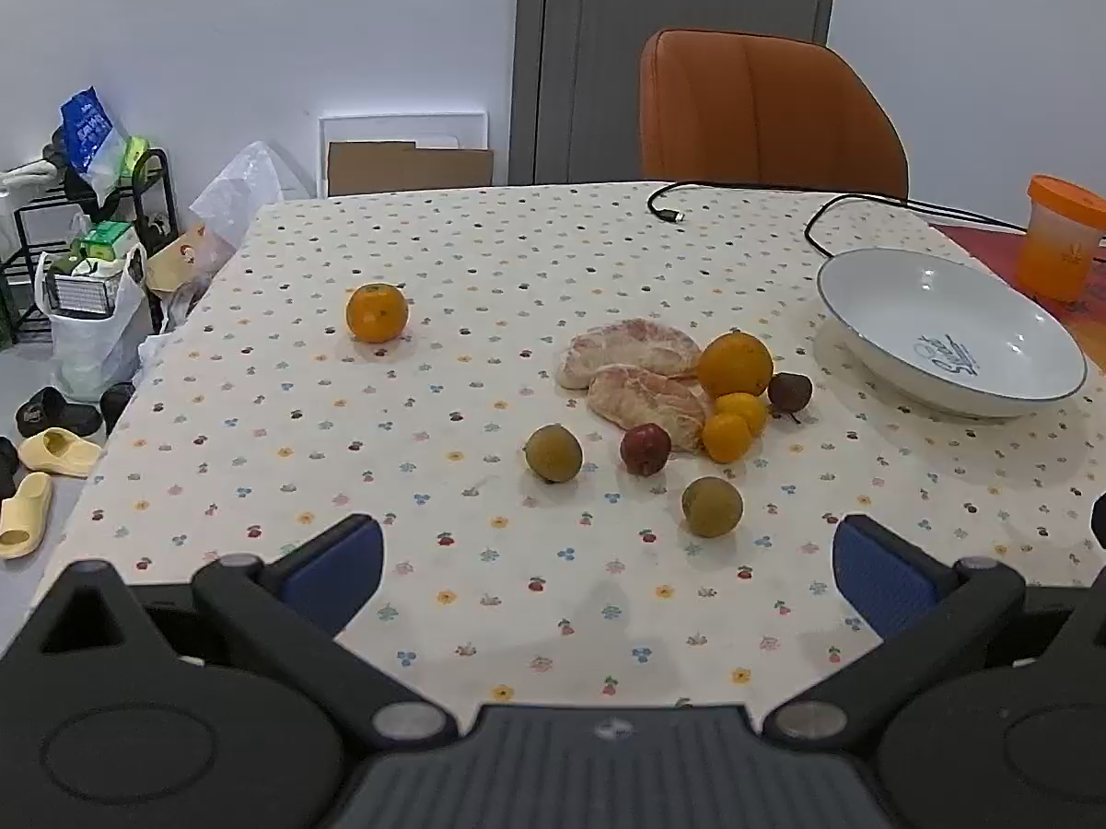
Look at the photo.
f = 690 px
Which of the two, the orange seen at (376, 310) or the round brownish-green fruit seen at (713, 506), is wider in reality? The orange.
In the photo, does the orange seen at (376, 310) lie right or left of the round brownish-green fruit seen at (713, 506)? Left.
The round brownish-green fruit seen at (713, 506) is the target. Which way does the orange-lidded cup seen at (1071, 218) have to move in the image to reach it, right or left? Left.
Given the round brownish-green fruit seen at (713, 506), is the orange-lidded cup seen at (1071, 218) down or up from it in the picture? Up.
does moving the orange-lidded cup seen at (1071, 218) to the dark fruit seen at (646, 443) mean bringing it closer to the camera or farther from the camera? Closer.
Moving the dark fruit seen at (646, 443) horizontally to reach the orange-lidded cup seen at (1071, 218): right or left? Right.
